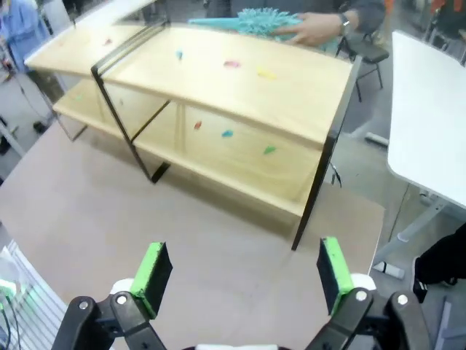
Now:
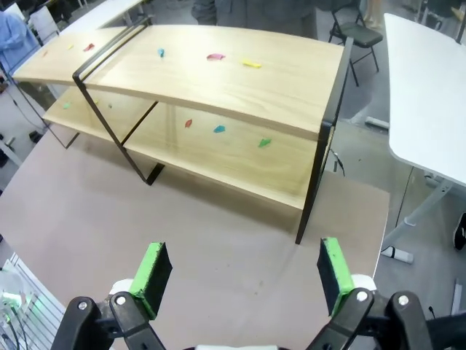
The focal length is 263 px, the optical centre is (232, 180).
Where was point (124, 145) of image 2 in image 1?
[134, 142]
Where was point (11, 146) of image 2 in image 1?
[14, 134]
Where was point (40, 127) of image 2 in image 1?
[45, 118]
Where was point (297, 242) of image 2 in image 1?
[293, 248]
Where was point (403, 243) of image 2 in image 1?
[394, 259]
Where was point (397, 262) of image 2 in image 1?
[388, 277]
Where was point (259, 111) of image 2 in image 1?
[271, 119]
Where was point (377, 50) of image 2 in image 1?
[382, 67]
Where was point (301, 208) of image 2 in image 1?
[300, 215]
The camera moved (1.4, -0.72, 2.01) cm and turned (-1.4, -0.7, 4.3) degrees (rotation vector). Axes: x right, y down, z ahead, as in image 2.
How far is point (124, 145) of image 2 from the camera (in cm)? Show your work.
Same point in image 1: (134, 142)
Lens distortion: too large to triangulate
Depth by eye ≈ 53.3 cm
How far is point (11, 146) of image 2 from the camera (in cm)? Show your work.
Same point in image 1: (14, 134)
Lens distortion: too large to triangulate
Depth by eye ≈ 216.2 cm
